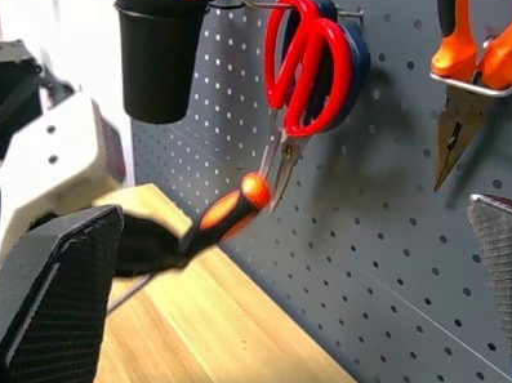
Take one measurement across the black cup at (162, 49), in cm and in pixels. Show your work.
Real span ≈ 6.6 cm
Edge pixels: (121, 49), (196, 49)
Span in the image = 196 − 121 = 75 px
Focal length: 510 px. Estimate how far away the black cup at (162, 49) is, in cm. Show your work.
Distance = focal length × real span ÷ span in the image = 510 × 6.6 ÷ 75 = 44.9 cm
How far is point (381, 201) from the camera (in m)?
0.363
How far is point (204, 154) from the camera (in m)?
0.597
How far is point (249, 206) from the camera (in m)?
0.304
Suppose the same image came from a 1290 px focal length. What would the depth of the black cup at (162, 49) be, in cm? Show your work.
Distance = focal length × real span ÷ span in the image = 1290 × 6.6 ÷ 75 = 113.5 cm
